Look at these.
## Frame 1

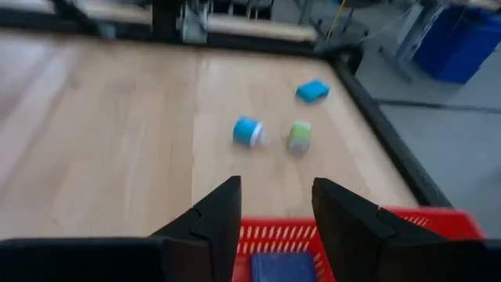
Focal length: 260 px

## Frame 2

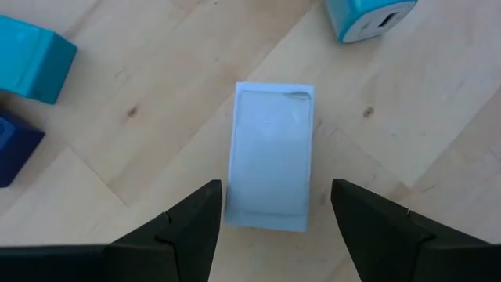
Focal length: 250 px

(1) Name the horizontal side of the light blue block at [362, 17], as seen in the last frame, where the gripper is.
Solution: Left
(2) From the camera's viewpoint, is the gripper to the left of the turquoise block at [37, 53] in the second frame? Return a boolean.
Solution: False
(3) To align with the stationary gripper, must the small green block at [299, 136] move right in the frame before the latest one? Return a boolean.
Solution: False
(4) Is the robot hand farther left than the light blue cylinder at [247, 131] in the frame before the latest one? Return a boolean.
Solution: False
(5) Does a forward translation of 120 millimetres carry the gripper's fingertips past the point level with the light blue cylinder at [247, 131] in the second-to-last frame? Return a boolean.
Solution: False
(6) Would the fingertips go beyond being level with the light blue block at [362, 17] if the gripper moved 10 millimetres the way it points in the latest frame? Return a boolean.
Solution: False
